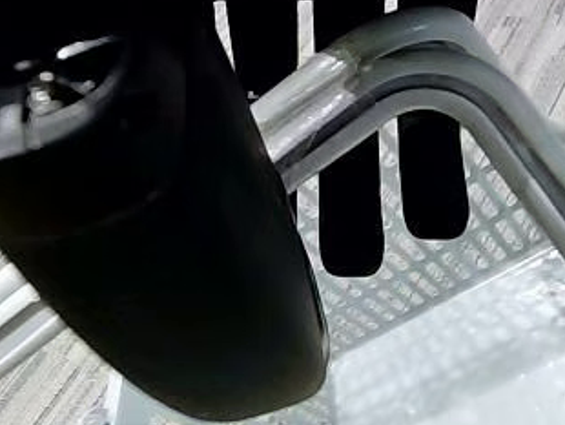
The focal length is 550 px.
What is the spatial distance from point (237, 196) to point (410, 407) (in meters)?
0.365

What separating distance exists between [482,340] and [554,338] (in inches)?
1.94

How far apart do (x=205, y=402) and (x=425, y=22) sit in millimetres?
69

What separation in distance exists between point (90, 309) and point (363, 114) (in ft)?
0.170

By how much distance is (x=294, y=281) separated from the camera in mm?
75

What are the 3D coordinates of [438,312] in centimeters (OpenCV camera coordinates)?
(12.5, 7.9, 44.0)

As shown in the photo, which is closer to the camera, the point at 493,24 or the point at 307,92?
the point at 307,92

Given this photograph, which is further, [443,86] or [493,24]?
[493,24]

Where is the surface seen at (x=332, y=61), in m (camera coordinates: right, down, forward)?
(0.008, -0.025, 0.089)

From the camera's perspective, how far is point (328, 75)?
0.293 ft

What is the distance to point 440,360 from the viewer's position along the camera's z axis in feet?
1.349

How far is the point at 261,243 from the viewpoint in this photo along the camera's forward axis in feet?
0.221

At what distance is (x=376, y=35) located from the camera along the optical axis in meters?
0.088

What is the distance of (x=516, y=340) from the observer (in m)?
0.399

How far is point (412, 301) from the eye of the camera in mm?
436

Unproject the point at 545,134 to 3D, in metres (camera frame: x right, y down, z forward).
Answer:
(0.050, -0.015, 0.102)

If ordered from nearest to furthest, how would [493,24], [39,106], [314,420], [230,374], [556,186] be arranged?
[39,106] → [230,374] → [556,186] → [314,420] → [493,24]

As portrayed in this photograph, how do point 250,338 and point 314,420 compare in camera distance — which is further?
point 314,420

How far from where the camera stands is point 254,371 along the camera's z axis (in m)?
0.079

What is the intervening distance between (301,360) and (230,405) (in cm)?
1.3

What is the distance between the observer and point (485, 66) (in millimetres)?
93

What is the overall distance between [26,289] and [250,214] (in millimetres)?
80

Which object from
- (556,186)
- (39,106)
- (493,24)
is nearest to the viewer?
(39,106)
